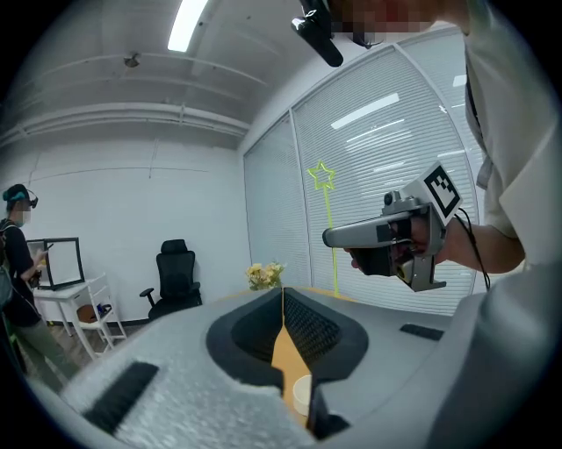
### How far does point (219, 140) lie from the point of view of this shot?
83.0 in

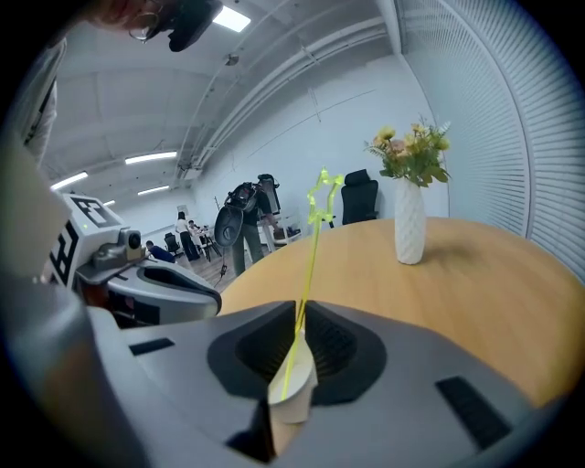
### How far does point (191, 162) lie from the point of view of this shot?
145.4 in

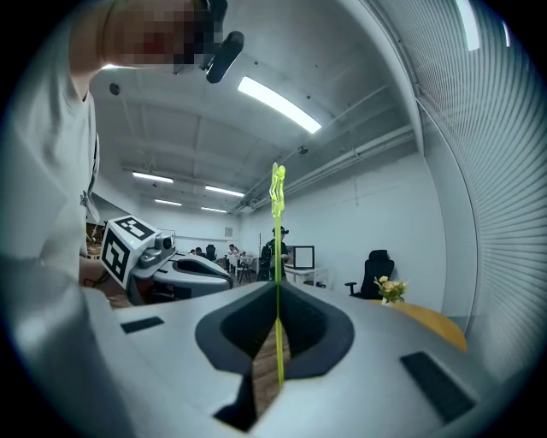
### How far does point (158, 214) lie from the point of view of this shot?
224.6 in

